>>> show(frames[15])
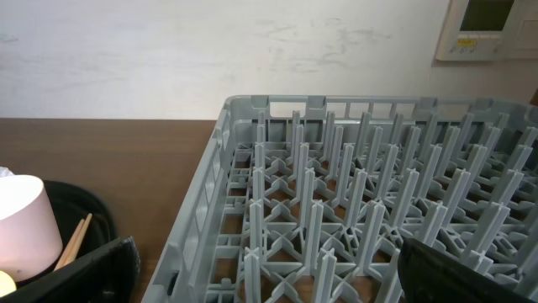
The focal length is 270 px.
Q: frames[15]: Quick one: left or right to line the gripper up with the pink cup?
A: left
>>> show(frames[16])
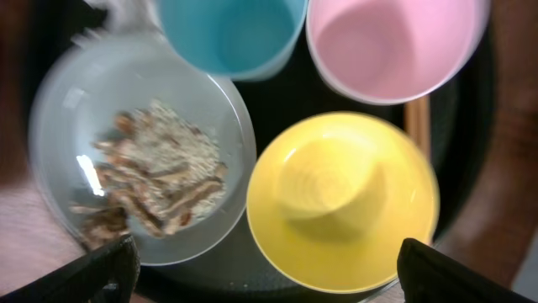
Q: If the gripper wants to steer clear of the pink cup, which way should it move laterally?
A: left
